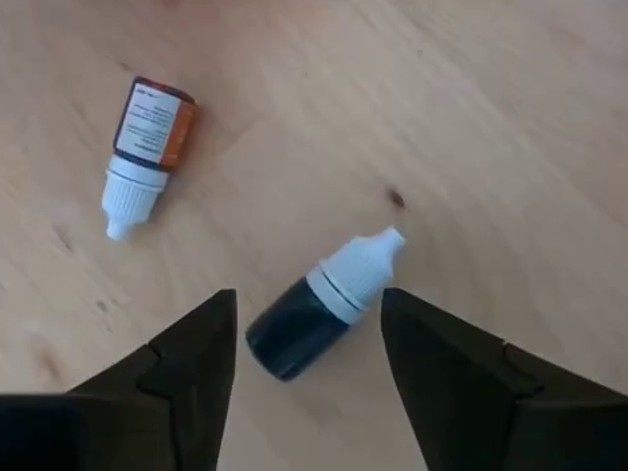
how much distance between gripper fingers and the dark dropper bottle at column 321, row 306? The dark dropper bottle at column 321, row 306 lies roughly 0.3 cm from the fingertips.
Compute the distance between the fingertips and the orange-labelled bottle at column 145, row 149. The orange-labelled bottle at column 145, row 149 sits 6.4 cm from the gripper's fingertips.
